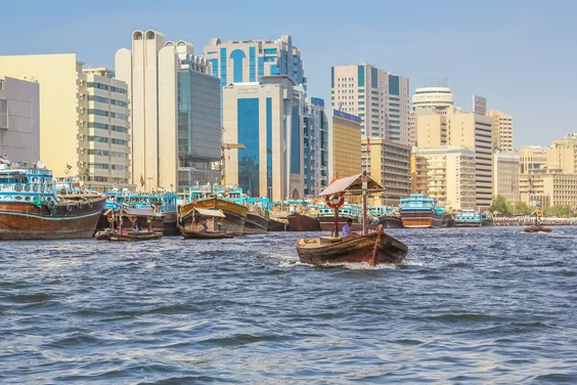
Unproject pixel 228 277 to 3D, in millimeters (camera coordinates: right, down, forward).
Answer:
(-2576, 3677, 47244)

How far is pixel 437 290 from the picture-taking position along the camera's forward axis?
40189mm

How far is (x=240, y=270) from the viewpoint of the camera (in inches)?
2054

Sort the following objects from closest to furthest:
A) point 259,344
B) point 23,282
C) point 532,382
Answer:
point 532,382 → point 259,344 → point 23,282

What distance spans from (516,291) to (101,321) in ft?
54.5

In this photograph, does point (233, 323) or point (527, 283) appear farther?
point (527, 283)

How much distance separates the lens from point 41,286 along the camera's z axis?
41.9m

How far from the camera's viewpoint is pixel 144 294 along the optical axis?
127 ft

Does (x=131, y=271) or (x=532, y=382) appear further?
(x=131, y=271)

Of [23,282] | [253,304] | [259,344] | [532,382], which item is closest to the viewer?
[532,382]

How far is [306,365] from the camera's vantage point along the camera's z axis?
77.0 feet

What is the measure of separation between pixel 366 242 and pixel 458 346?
22756mm

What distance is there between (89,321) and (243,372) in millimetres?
9170

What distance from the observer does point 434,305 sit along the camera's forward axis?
113ft

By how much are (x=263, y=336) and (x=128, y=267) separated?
2742 cm

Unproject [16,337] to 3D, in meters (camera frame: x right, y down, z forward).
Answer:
(-6.85, 3.65, 27.66)

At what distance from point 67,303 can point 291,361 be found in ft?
44.7

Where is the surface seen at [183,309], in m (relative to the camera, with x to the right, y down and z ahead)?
(-3.19, 3.56, 33.40)

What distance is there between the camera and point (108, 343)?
2645 cm

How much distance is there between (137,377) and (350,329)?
8111mm

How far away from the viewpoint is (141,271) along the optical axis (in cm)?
5115

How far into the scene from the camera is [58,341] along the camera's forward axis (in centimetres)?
2677
